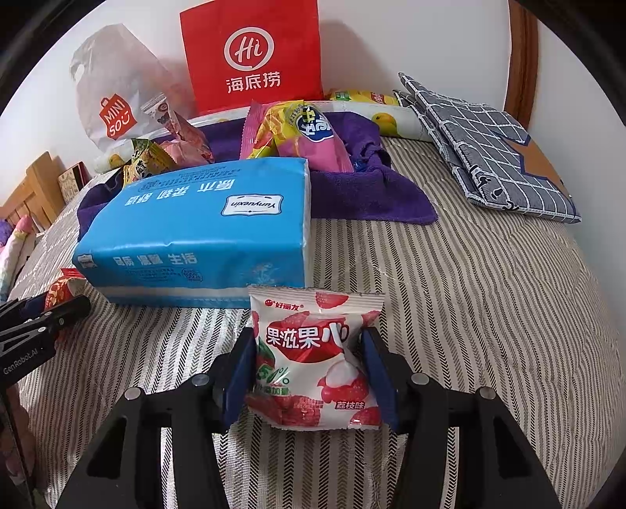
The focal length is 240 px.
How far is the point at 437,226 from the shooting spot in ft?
0.597

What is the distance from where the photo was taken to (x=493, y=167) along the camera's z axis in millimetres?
203

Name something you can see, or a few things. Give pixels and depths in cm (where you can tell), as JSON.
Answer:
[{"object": "white lychee packet", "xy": [315, 356], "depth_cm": 9.6}, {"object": "red bag", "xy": [252, 54]}, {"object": "blue tissue pack", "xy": [204, 231], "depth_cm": 9.7}, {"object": "checked cloth", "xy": [488, 148], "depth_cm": 23.4}]

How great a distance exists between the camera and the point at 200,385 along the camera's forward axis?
7.0 centimetres

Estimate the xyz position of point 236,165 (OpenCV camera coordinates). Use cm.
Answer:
(-4.5, -6.7, 13.4)

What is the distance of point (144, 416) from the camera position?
2.08 inches

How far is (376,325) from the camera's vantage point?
0.130 meters

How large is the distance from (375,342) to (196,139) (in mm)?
279

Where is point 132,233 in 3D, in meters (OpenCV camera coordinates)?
(-0.094, -0.021, 0.101)

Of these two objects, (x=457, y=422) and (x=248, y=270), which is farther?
(x=248, y=270)

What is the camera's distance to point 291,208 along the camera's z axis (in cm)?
10.5

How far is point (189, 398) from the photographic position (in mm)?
63

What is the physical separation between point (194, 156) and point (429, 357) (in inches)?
11.05

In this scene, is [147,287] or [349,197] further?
[349,197]

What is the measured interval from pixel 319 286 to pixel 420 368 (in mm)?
76

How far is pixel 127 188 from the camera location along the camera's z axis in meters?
0.135

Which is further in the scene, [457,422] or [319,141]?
[319,141]

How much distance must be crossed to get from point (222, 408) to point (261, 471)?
0.166ft
